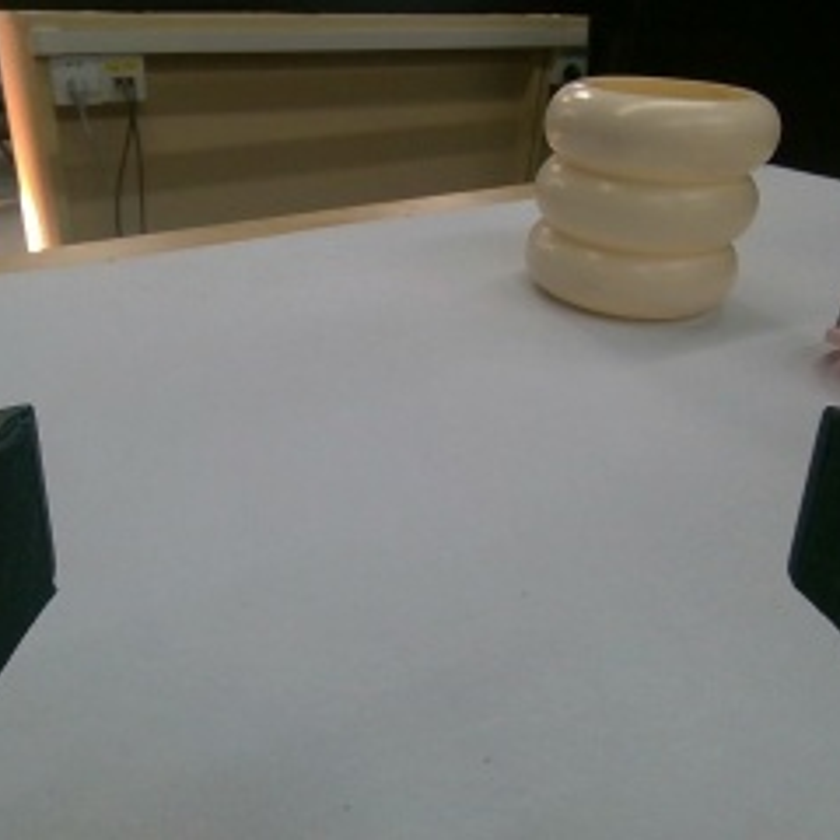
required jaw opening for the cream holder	9.9cm
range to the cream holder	33.2cm
